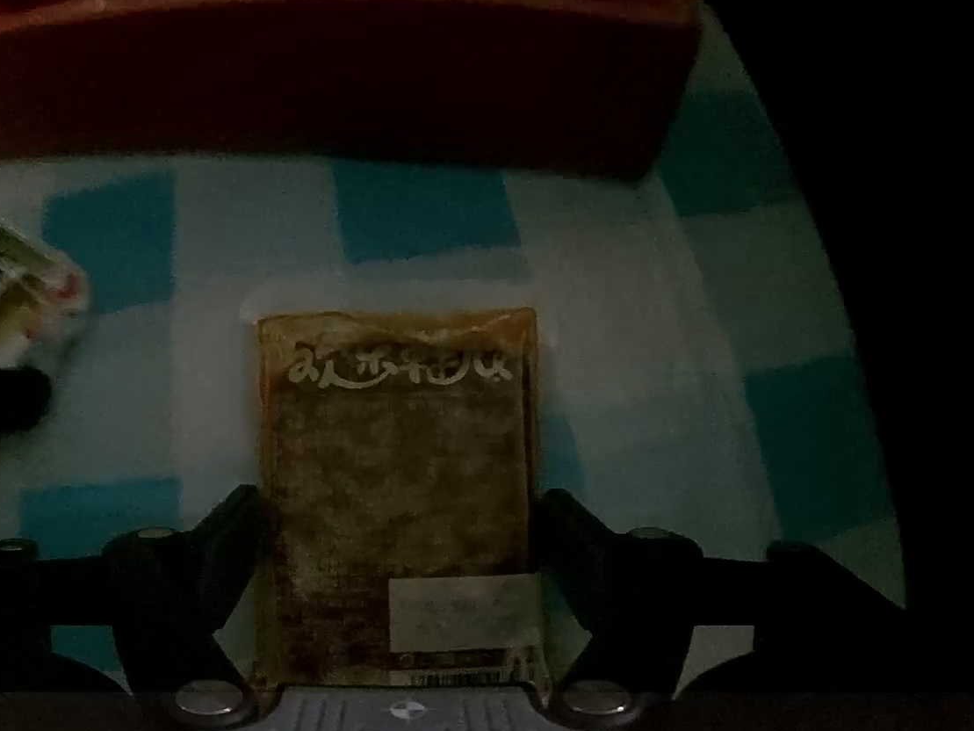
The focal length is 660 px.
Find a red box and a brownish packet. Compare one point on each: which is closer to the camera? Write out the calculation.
Red box: at (366, 68), depth ≈ 18.1 cm
Brownish packet: at (396, 425), depth ≈ 14.9 cm
Depths: 14.9 < 18.1
Closer to the camera: brownish packet
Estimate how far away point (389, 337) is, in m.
0.155
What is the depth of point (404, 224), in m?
0.214
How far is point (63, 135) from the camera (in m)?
0.219
